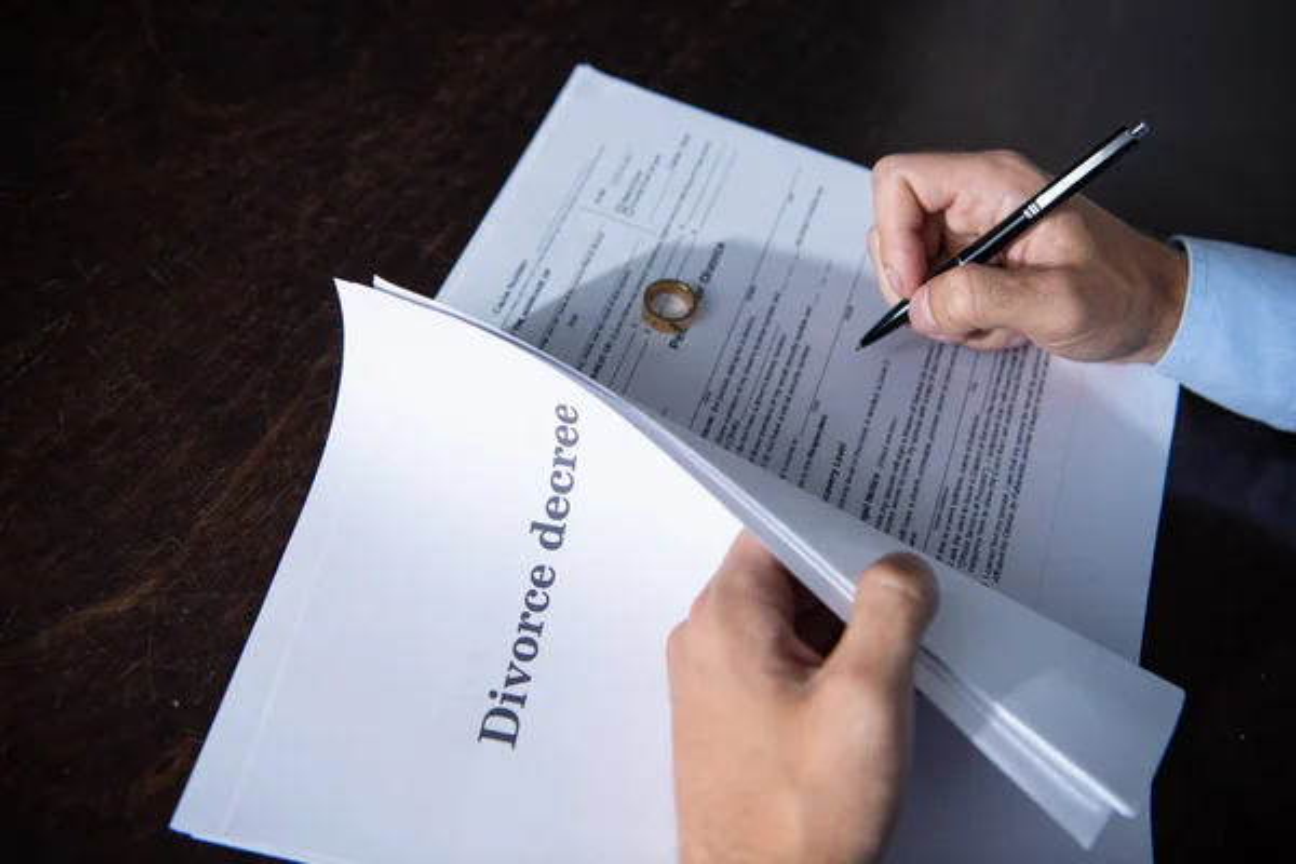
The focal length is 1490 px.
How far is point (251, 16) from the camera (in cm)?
63.9
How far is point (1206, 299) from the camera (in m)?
0.57
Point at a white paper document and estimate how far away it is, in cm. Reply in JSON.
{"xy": [800, 366], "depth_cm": 55.4}
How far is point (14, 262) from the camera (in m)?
0.56
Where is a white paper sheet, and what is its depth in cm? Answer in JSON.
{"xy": [441, 623], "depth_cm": 48.9}
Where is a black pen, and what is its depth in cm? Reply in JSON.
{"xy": [1020, 221], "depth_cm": 53.2}
